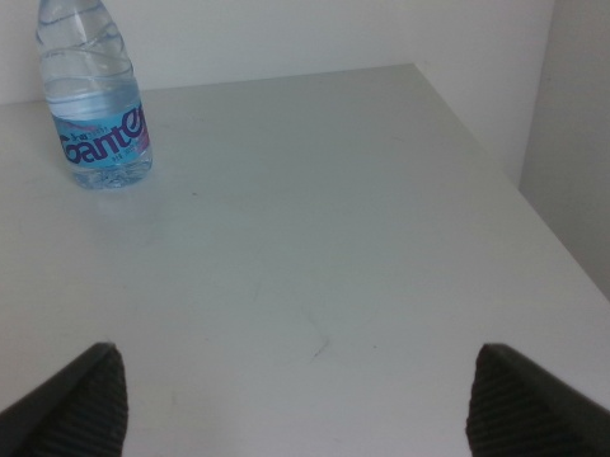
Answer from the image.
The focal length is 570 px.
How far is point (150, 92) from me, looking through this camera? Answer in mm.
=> 630 millimetres, roughly.
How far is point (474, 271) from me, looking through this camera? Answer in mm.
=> 361 millimetres, roughly.
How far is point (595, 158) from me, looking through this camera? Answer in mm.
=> 625 millimetres, roughly.
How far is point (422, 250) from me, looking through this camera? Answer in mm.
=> 379 millimetres, roughly.
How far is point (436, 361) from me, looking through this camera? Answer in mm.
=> 300 millimetres, roughly.
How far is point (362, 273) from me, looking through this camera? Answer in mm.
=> 360 millimetres, roughly.
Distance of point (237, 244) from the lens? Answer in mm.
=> It's about 389 millimetres away.
